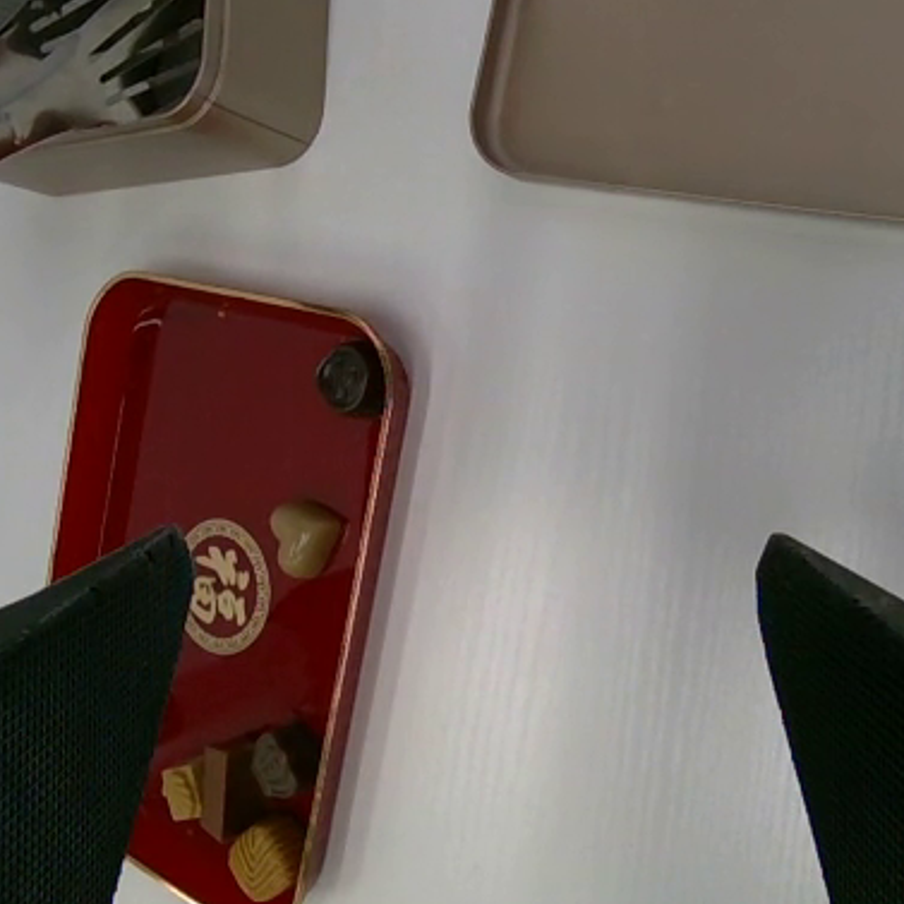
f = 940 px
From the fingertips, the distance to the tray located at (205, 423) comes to 26.8 cm.
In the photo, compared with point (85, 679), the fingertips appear higher.
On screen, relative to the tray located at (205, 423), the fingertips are lower.
